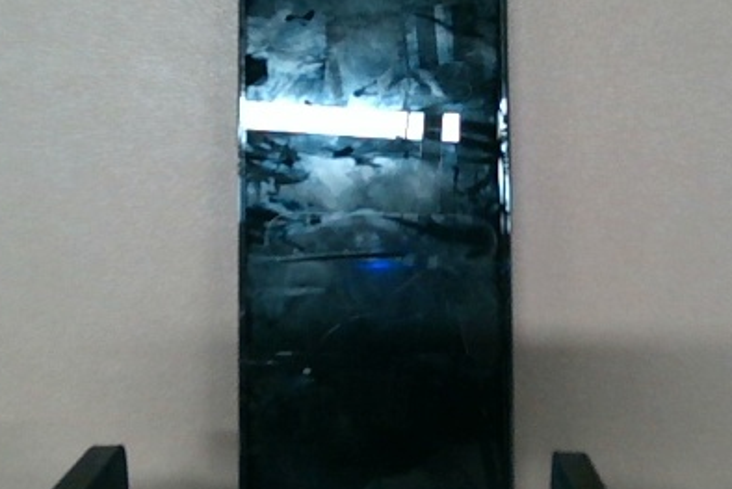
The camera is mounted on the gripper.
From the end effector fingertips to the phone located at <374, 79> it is 0.09m.
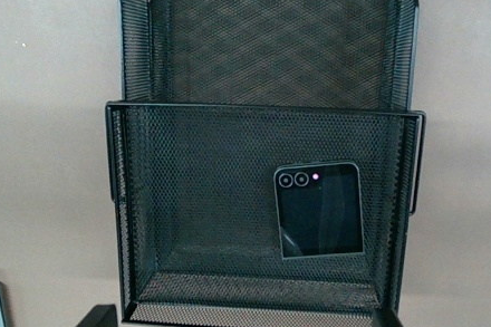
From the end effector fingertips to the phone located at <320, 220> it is 0.22m.
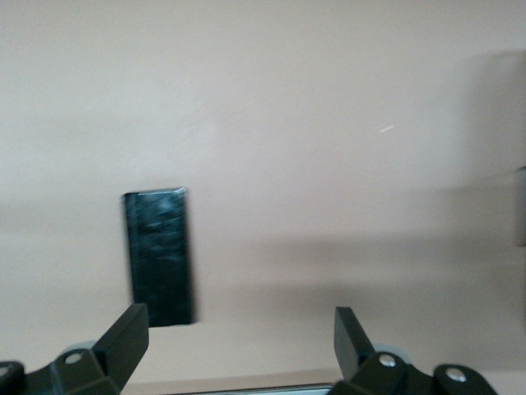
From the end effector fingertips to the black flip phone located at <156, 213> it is 0.24m.
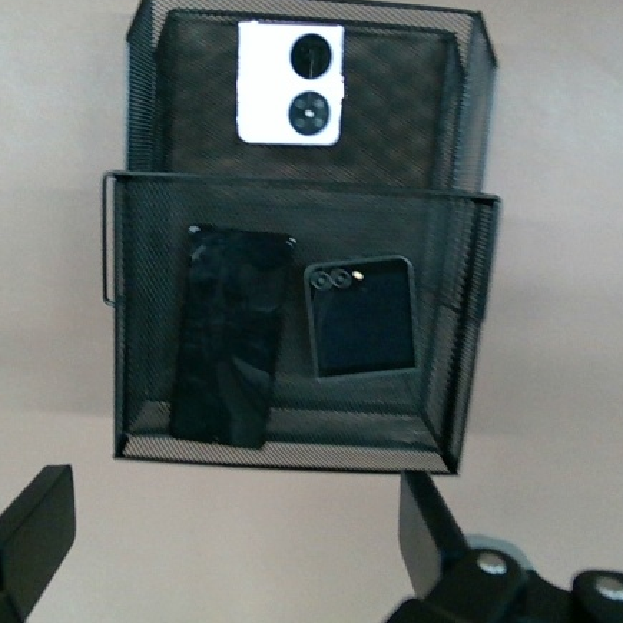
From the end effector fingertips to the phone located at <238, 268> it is 0.23m.
